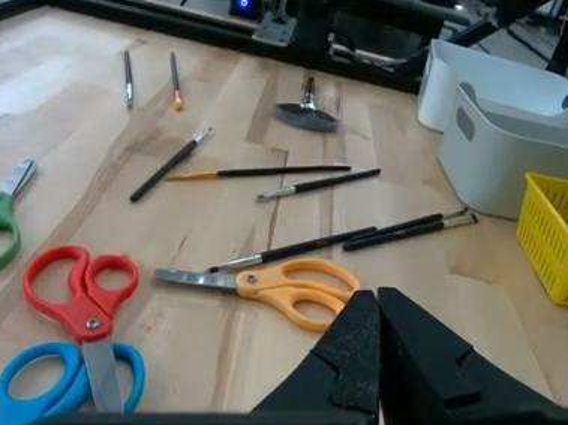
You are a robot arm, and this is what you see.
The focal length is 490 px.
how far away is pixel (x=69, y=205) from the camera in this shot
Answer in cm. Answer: approx. 33.5 centimeters
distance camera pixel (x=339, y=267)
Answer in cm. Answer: approx. 31.9 centimeters
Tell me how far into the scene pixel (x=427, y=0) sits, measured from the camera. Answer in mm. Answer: approx. 1118 millimeters
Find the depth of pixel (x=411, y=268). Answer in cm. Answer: approx. 34.3 centimeters
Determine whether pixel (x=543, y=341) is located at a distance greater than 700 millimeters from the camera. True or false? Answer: false
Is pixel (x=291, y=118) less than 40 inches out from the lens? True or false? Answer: true
